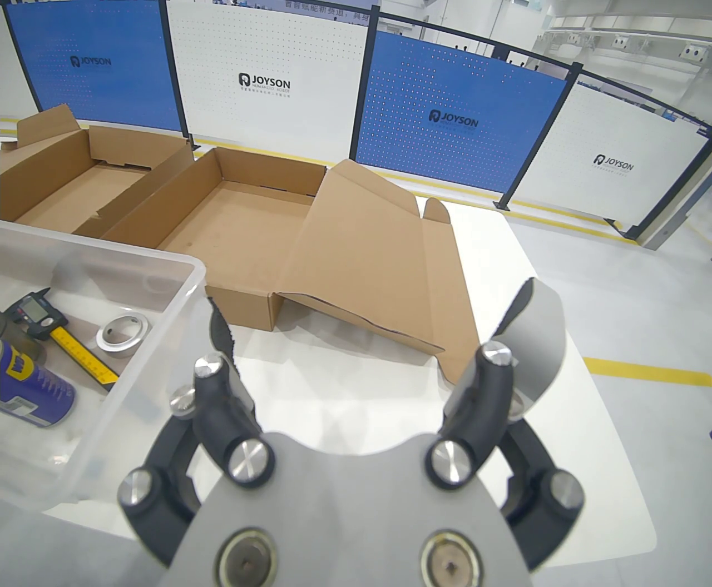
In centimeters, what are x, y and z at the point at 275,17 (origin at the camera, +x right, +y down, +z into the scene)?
(-55.4, -182.2, 171.7)

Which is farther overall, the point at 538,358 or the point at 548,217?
the point at 548,217

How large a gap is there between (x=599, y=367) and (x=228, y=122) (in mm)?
3116

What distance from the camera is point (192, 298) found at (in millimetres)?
227

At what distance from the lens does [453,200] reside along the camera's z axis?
230.7cm

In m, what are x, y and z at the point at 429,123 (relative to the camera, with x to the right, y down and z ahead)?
(0.588, -1.273, 2.104)

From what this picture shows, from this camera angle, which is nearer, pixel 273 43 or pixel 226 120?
pixel 273 43

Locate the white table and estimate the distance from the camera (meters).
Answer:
[345,356], 0.308 meters

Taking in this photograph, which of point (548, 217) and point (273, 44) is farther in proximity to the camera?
point (548, 217)

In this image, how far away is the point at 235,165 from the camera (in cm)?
49.9

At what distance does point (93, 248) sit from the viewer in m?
0.240

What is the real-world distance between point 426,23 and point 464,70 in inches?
16.47

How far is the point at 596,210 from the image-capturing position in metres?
2.421

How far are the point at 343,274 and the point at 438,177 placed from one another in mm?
2426

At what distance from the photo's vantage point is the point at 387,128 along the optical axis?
217.1 centimetres

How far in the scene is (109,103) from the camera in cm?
217.5

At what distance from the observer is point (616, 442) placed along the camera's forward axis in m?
0.281

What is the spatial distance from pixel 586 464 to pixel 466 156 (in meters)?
2.461
